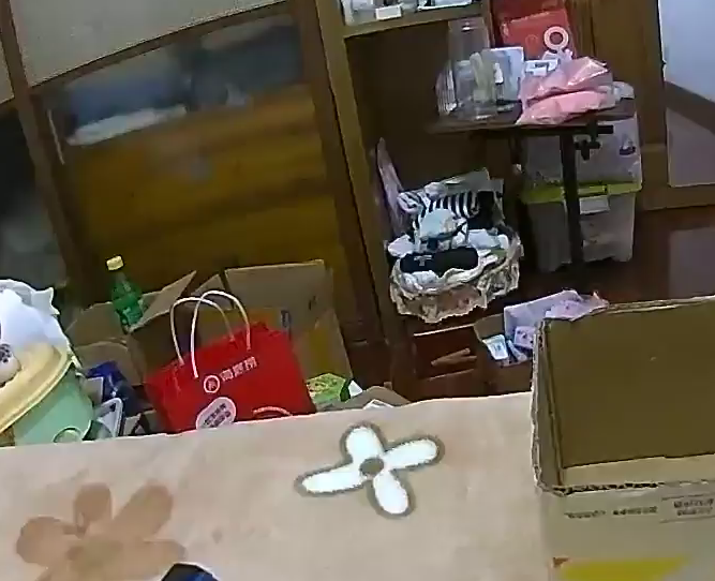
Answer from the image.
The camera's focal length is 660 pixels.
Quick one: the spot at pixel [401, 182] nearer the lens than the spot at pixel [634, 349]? no
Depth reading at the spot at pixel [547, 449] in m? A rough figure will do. 0.3 m
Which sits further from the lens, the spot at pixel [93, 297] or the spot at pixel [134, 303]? the spot at pixel [93, 297]
